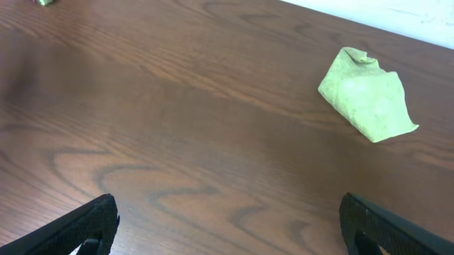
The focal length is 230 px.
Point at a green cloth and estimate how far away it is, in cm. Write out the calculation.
Position in the image: (362, 89)
Opposite edges: (333, 61), (410, 131)
Size in pixels = sqrt((410 - 333)^2 + (131 - 61)^2) = 104 px
True size ≈ 20.9 cm
Depth = focal length * true size / size in pixels = 230 * 20.9 / 104 = 46.2 cm
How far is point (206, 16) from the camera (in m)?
0.564
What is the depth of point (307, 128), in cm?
44.9
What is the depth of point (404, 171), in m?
0.425
